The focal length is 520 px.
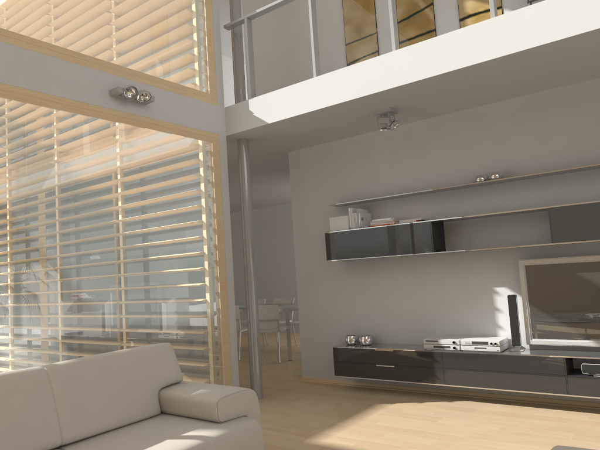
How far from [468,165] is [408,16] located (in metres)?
1.71

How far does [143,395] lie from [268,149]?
3.49 meters

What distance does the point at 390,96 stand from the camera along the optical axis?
4447 mm

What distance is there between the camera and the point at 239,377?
6445 mm

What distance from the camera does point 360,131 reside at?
18.1 feet

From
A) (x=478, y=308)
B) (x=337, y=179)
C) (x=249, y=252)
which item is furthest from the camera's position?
(x=337, y=179)

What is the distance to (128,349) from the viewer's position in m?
3.31

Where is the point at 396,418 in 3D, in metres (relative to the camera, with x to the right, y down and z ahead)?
(0.81, 1.61, 4.33)

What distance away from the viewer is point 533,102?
15.1 ft

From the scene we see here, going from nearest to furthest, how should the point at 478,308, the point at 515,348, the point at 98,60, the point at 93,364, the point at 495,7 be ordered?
the point at 93,364 < the point at 495,7 < the point at 98,60 < the point at 515,348 < the point at 478,308

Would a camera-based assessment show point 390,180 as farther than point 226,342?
Yes

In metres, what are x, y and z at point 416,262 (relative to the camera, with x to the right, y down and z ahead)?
(1.18, 0.37, 5.22)

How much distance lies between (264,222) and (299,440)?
778 cm

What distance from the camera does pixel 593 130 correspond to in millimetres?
4320

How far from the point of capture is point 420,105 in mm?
4752

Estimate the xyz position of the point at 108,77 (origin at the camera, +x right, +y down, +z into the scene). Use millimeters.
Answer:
(-1586, -1223, 4294)

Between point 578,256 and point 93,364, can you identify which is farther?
point 578,256

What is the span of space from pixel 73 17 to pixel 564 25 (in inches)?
143

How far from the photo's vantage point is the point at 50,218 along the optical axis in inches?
149

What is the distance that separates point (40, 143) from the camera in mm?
3786

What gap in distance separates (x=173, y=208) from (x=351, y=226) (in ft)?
5.98

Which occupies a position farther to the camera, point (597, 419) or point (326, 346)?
point (326, 346)

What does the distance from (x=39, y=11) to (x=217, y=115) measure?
72.9 inches
